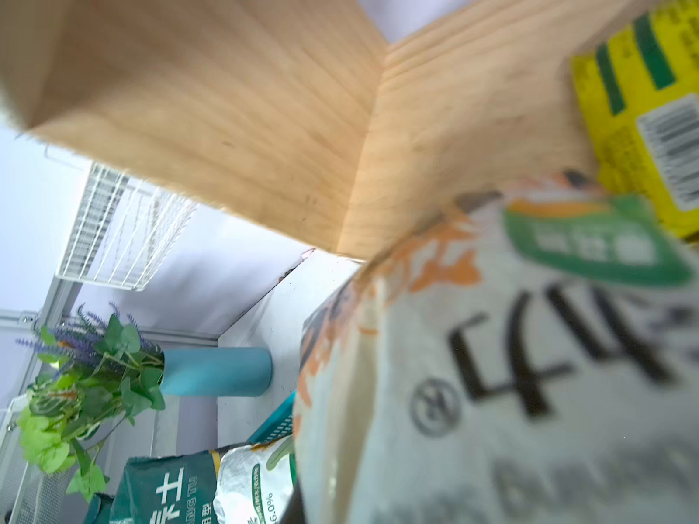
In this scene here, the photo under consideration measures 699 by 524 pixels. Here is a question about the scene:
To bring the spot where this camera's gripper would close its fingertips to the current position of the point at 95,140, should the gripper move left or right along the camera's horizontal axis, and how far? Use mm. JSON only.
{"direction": "left", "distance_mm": 125}

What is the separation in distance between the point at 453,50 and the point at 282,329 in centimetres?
57.4

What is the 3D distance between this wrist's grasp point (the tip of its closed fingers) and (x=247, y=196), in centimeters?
15.4

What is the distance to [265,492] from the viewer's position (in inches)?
12.63

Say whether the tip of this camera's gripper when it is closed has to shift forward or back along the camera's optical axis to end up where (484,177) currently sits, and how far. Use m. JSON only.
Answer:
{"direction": "forward", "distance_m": 0.091}

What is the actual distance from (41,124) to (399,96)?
234mm

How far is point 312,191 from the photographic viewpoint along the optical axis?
9.32 inches

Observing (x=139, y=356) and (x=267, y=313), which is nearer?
(x=139, y=356)

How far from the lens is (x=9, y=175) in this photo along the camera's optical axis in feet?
1.22

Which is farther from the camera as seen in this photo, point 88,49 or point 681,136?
point 88,49

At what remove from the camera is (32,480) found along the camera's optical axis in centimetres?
44.5

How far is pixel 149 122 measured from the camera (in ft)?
0.51

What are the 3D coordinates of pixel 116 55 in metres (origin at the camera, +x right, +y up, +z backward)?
(-0.120, 0.099, -0.143)

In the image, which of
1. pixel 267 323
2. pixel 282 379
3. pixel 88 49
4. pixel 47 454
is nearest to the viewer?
pixel 88 49

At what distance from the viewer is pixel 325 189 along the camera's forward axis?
246 mm

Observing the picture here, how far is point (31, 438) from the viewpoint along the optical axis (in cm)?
35.4

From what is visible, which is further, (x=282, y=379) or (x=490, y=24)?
(x=282, y=379)

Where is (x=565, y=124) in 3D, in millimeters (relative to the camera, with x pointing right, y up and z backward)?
(116, 69, -163)

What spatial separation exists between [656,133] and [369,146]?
188 mm

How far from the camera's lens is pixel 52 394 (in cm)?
40.1

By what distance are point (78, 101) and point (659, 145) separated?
0.814 ft

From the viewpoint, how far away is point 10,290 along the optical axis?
0.54 meters

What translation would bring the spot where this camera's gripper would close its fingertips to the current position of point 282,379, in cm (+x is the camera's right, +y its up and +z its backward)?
(-14.1, -18.3, -52.4)

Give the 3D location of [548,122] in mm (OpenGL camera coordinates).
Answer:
(111, 73, -168)

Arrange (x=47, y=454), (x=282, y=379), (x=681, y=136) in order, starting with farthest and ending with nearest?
(x=282, y=379), (x=47, y=454), (x=681, y=136)

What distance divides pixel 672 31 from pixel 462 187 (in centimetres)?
10.0
